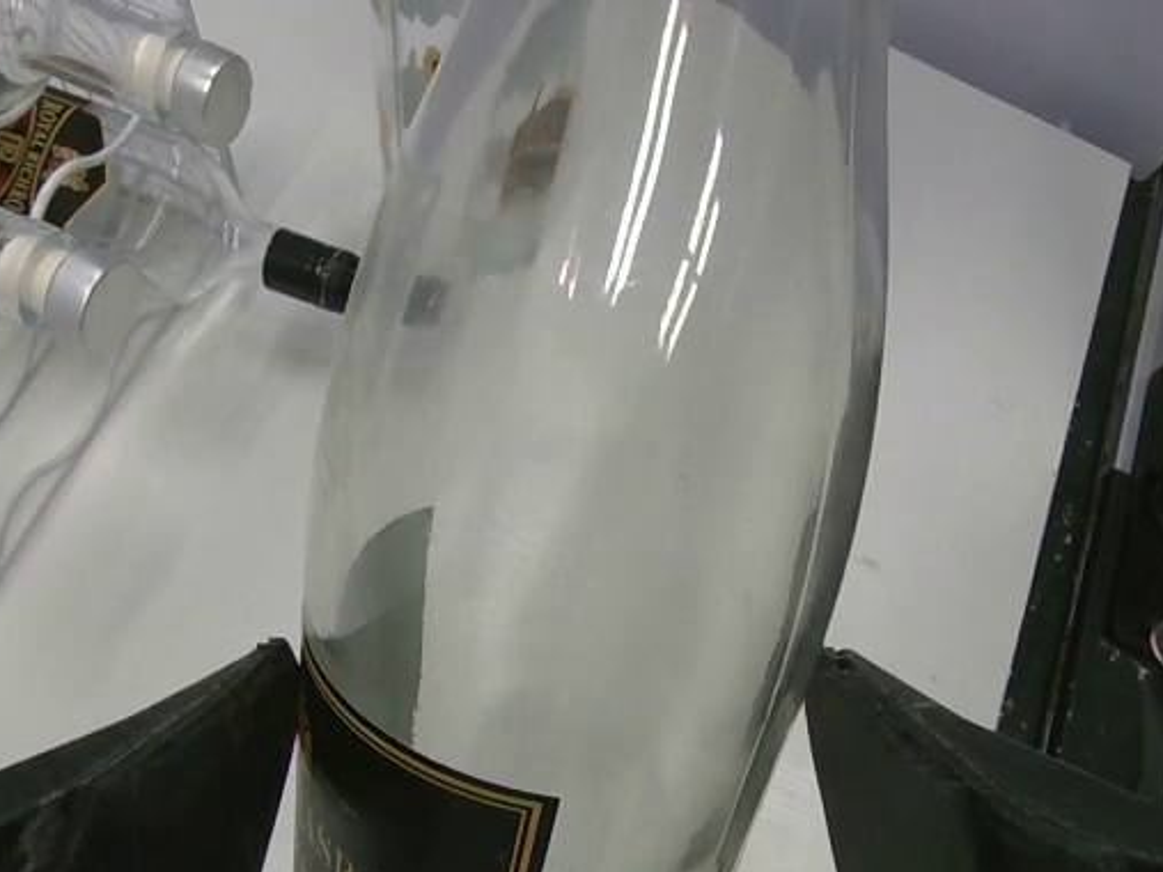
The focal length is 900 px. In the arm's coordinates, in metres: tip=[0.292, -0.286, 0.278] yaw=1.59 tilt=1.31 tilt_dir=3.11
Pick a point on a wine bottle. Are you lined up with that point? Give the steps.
Wine bottle: pixel (161, 205)
Going straight down, the gripper lands at: (554, 674)
Error right in the image ≈ -0.162 m
Error up in the image ≈ 0.271 m
Image right, in the arm's axes = (cos(yaw), sin(yaw)) = (cos(1.59), sin(1.59)) = (-0.019, 1.000)
Image up, in the arm's axes = (-sin(yaw), cos(yaw)) = (-1.000, -0.019)
Move = error right * image right + error up * image up = -0.162 * (-0.019, 1.000) + 0.271 * (-1.000, -0.019) = (-0.268, -0.167) m
New position = tip + move = (0.292, -0.286) + (-0.268, -0.167) = (0.024, -0.453) m
Distance to move = sqrt((-0.268)^2 + (-0.167)^2) = 0.316 m
Lined up (within 0.02 m)? 0.316 >= 0.02, so no
